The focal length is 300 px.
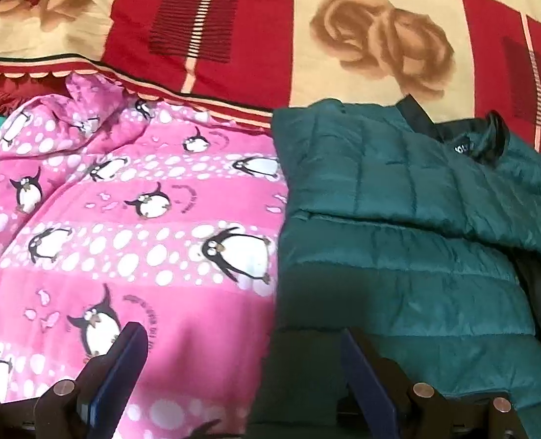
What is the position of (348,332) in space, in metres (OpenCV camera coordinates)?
(0.029, 0.041, 0.103)

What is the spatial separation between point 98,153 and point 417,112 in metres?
0.419

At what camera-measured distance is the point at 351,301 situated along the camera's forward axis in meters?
0.166

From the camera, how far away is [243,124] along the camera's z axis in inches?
15.31

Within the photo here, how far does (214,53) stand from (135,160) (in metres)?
0.184

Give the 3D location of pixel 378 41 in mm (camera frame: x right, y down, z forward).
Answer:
(153, -251, 352)

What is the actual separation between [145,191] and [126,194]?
0.071 feet

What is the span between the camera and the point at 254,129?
0.392m

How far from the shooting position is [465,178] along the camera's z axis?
0.252 meters

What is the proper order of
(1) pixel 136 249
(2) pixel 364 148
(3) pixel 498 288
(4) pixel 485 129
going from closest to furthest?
(3) pixel 498 288, (1) pixel 136 249, (2) pixel 364 148, (4) pixel 485 129

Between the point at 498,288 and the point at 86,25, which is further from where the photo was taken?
the point at 86,25

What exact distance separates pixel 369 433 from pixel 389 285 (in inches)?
3.56

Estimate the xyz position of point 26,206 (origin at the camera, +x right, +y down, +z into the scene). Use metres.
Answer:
(-0.270, -0.024, 0.259)

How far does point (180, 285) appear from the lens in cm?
19.2

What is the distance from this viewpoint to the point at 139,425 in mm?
121

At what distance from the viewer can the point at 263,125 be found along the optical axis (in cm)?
38.8

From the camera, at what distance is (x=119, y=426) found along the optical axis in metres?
0.119

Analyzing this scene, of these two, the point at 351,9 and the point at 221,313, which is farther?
the point at 351,9

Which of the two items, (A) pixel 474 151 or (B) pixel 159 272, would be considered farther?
(A) pixel 474 151

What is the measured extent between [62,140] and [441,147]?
0.446 meters

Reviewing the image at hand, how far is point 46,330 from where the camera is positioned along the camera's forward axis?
161 mm

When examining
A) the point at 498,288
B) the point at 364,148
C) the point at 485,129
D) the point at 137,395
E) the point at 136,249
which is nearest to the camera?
the point at 137,395

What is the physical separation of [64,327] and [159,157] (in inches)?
9.57
